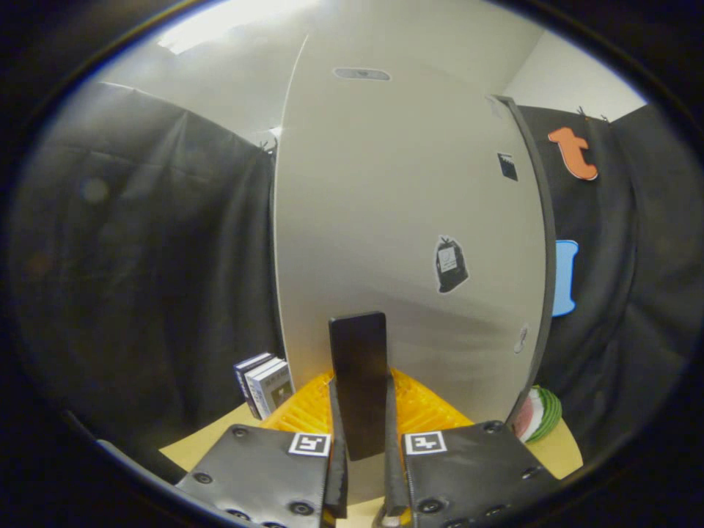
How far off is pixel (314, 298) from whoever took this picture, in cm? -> approx. 13.3 cm
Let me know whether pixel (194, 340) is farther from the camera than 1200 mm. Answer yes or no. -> no
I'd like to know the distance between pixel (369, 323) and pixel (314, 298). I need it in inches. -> approx. 1.4 in
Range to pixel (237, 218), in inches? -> approx. 31.3 in
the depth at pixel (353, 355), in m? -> approx. 0.121 m
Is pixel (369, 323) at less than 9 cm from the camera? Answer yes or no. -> no
